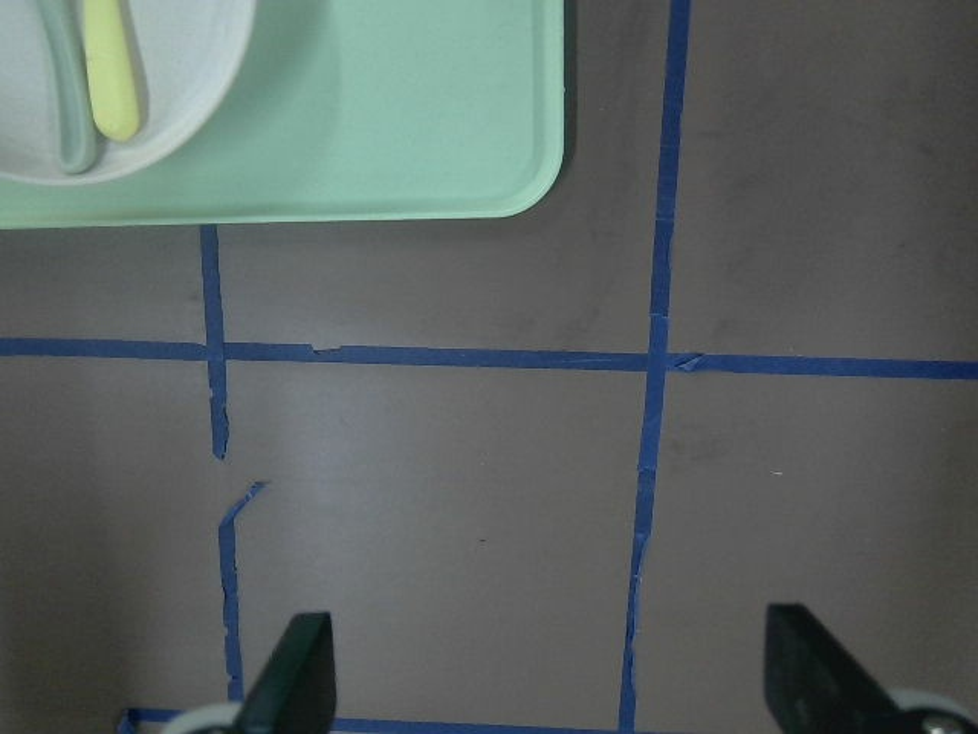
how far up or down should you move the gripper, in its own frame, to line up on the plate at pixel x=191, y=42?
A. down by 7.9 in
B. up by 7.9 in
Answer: B
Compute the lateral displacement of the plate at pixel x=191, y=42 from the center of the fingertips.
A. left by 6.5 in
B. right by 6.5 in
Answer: A
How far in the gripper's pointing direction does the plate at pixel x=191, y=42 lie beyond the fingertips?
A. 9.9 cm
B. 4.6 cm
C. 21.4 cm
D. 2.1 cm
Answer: C
